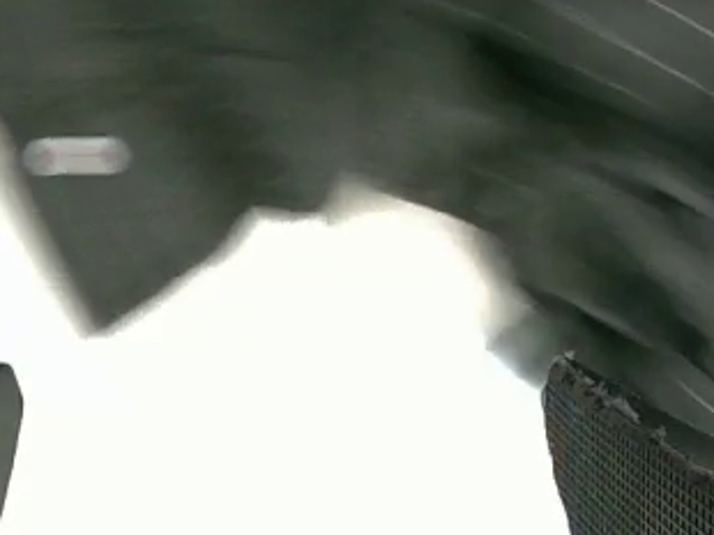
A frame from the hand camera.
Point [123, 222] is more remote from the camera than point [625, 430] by 14 centimeters.
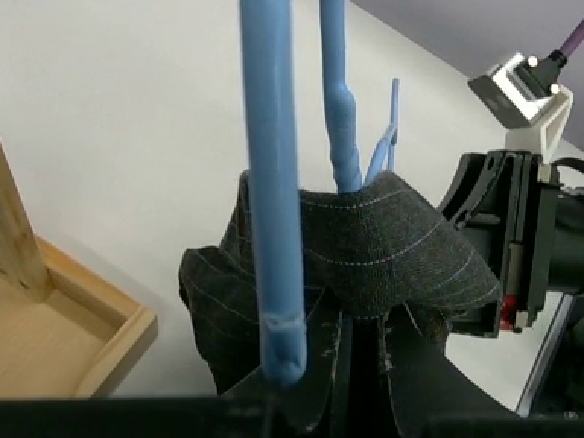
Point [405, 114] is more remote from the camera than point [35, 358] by 21 centimeters.
